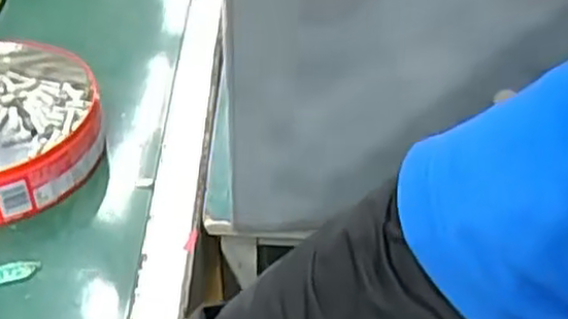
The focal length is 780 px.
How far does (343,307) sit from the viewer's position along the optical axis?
0.36 metres

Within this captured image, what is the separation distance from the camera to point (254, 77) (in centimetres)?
61.8

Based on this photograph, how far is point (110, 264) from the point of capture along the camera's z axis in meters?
0.73

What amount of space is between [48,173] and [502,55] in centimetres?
42.8

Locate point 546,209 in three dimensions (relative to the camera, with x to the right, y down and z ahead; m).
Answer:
(0.102, 0.019, 0.313)

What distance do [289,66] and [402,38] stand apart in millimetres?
90

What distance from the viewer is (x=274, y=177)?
2.284 ft

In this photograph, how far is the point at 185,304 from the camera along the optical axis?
26.97 inches

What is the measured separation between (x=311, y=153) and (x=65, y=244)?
251mm

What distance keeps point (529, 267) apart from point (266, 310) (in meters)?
0.12

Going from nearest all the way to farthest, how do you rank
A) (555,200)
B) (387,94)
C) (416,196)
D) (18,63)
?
(555,200) → (416,196) → (387,94) → (18,63)

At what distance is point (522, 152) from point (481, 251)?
0.04 meters

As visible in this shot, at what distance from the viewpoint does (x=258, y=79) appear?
2.037ft

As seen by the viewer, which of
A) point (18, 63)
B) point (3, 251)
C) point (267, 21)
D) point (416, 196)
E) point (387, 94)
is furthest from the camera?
point (18, 63)

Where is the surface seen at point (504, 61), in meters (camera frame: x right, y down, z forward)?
(0.178, -0.080, 0.645)

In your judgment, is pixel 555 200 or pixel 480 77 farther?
pixel 480 77

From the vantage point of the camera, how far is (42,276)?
27.56 inches

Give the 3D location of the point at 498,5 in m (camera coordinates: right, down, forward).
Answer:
(0.164, -0.118, 0.609)

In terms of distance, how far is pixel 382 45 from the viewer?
0.61 meters

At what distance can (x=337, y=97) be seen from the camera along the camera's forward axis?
644 millimetres

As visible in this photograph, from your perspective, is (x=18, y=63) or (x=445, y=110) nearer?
(x=445, y=110)

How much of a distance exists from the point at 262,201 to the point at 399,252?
0.36 meters

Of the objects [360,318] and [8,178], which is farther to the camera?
[8,178]
